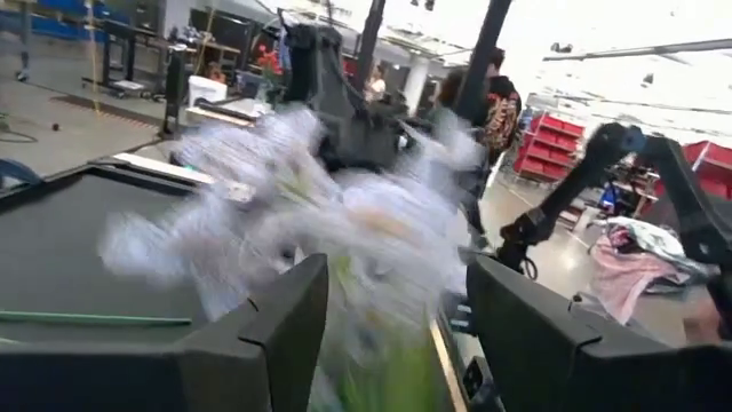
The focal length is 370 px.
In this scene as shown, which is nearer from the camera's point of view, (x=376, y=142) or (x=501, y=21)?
(x=376, y=142)

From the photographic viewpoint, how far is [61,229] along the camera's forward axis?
1.862ft

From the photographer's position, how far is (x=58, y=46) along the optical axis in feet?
15.255

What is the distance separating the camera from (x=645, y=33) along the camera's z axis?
3956mm

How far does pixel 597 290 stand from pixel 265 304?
319.6 cm

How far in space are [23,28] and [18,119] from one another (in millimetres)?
1661

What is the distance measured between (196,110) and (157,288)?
1486mm

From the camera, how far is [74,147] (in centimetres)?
309.0

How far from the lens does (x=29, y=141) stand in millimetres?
2940

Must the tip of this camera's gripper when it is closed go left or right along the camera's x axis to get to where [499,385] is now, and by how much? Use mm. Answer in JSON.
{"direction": "right", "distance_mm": 20}

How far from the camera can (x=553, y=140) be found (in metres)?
5.437

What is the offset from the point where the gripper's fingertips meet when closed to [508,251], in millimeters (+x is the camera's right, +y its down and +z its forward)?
(330, 83, 789)

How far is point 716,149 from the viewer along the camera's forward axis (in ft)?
11.463

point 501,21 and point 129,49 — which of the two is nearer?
point 501,21

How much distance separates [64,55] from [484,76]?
5.962m

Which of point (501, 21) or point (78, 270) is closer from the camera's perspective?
point (78, 270)

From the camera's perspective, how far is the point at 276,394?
0.206 ft

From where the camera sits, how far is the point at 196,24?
468.4 cm

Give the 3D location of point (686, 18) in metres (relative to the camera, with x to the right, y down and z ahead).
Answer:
(3.113, -1.859, 3.591)

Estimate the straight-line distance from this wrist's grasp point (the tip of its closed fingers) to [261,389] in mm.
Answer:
60

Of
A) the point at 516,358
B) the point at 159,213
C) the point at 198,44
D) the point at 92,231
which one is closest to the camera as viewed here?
the point at 516,358

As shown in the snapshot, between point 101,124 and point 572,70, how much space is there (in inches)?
223.68

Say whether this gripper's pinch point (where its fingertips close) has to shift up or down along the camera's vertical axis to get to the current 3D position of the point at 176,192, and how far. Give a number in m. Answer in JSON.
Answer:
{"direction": "up", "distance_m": 0.055}

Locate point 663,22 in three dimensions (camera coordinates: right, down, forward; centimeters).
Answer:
(305.1, -192.8, 378.5)

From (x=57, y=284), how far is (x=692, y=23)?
504.5cm

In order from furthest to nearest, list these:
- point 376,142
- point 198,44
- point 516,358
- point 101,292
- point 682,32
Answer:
point 198,44, point 682,32, point 101,292, point 376,142, point 516,358

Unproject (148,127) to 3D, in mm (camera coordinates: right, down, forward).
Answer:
(-2472, -915, 4127)
